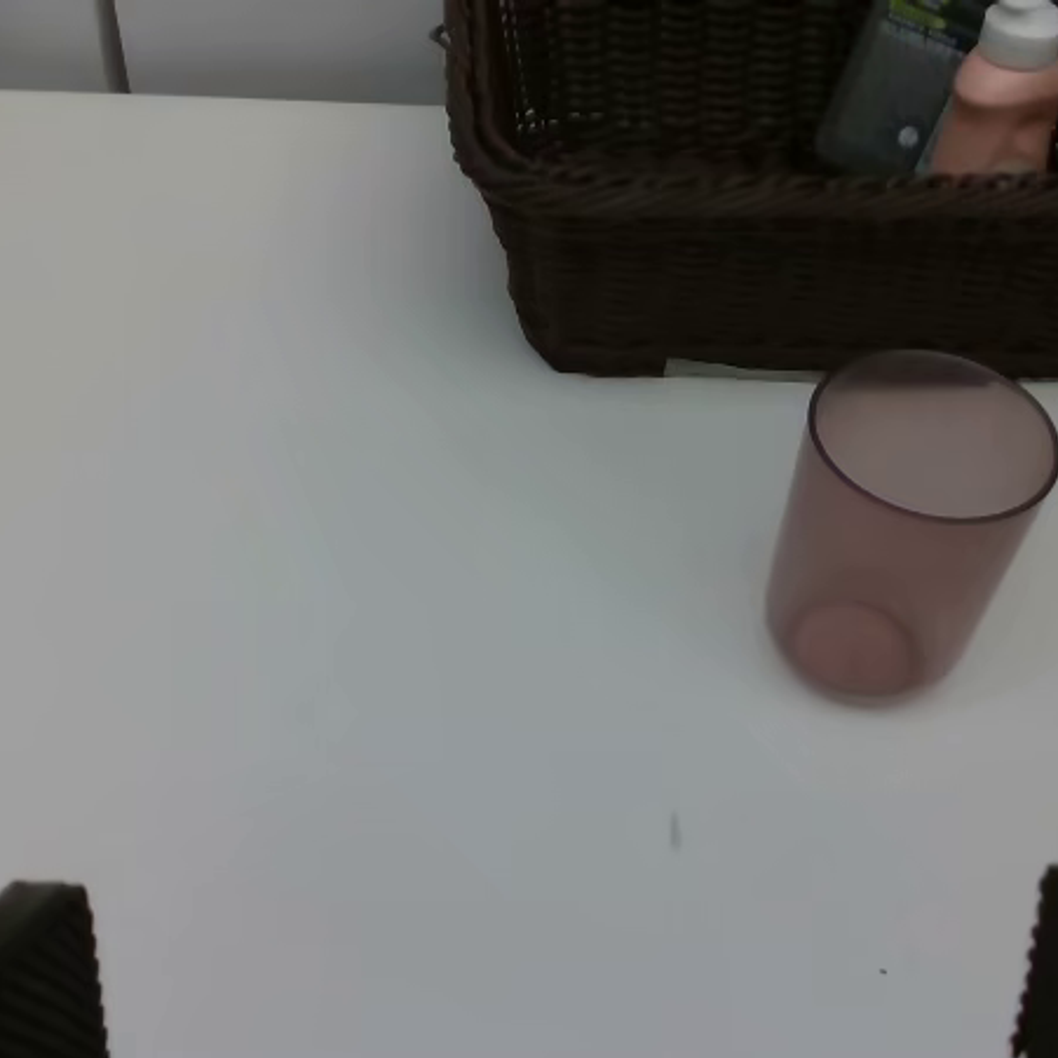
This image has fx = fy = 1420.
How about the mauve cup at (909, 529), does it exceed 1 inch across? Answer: yes
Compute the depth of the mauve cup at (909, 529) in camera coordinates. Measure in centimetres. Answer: 37.8 centimetres
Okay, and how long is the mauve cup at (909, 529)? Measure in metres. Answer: 0.108 metres
